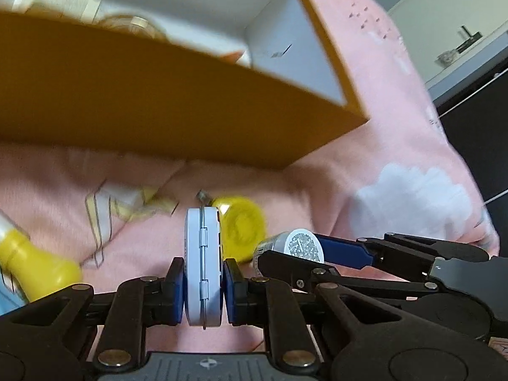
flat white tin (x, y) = column 203, row 267
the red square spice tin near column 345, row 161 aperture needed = red square spice tin not visible
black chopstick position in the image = not in view
